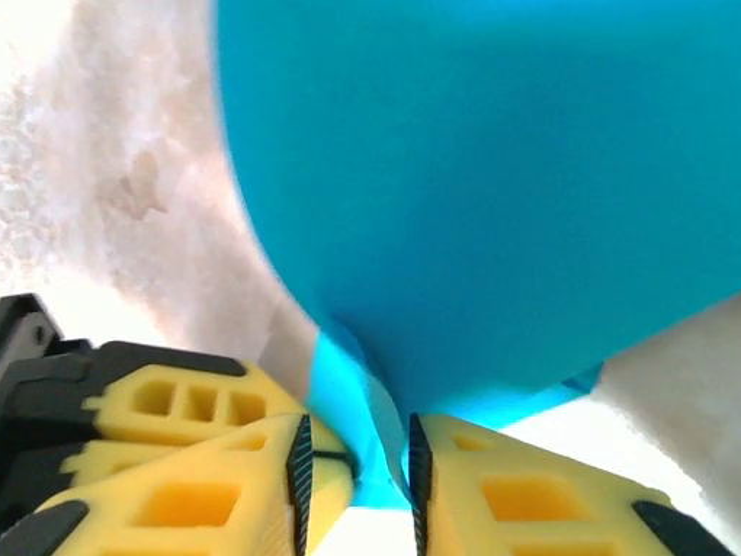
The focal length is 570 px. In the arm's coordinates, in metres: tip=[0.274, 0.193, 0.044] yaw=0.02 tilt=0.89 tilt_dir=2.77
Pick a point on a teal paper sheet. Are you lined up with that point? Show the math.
Teal paper sheet: at (523, 135)
Going straight down, the gripper lands at: (480, 385)
Gap right in the picture: about 0.009 m
Gap up in the picture: about 0.049 m
Picture right, in the arm's axes = (cos(yaw), sin(yaw)) = (cos(0.02), sin(0.02)) = (1.000, 0.020)
Picture up, in the arm's axes = (-sin(yaw), cos(yaw)) = (-0.020, 1.000)
Move = gap right * picture right + gap up * picture up = 0.009 * (1.000, 0.020) + 0.049 * (-0.020, 1.000) = (0.008, 0.049) m
Goal = tip + move = (0.274, 0.193) + (0.008, 0.049) = (0.282, 0.242) m
Distance to move = sqrt(0.008^2 + 0.049^2) = 0.050 m
Lined up (within 0.02 m)? 0.050 >= 0.02, so no
